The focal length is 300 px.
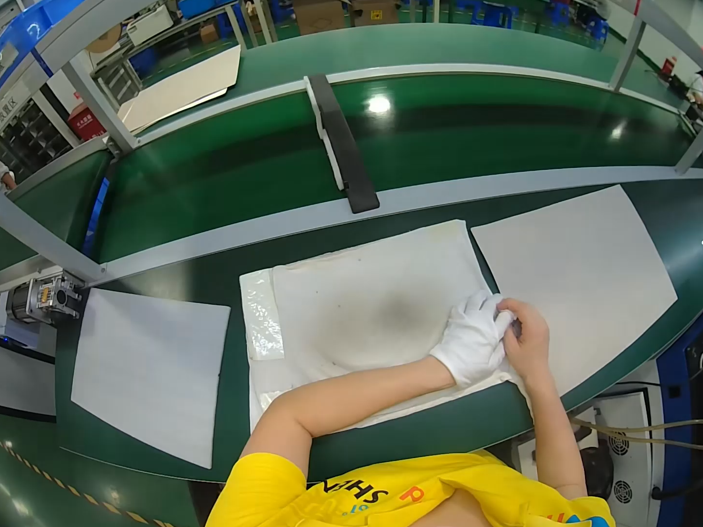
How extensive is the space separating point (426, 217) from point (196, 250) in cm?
42.0

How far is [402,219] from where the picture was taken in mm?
498

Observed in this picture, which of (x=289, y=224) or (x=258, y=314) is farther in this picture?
(x=289, y=224)

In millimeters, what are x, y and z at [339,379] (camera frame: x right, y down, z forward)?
(-15, 158, 385)

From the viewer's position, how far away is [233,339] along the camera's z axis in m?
0.432

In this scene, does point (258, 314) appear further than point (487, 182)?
No

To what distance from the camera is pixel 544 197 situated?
1.611 feet

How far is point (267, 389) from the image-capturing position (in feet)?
1.305

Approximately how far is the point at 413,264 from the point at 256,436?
32.8cm

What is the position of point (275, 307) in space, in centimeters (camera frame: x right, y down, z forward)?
(-11.3, 6.5, 43.4)

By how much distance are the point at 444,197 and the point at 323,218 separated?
0.214m

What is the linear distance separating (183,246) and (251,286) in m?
0.208

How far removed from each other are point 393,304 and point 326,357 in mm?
125

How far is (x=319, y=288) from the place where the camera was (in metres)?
0.449

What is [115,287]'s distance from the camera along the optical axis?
1.549 ft

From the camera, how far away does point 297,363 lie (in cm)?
40.9

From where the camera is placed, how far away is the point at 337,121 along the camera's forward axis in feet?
1.910

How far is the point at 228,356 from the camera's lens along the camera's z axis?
0.419 metres

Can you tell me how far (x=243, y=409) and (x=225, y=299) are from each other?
0.182 metres

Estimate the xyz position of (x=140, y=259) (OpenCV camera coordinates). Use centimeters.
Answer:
(-43.8, -0.9, 51.1)
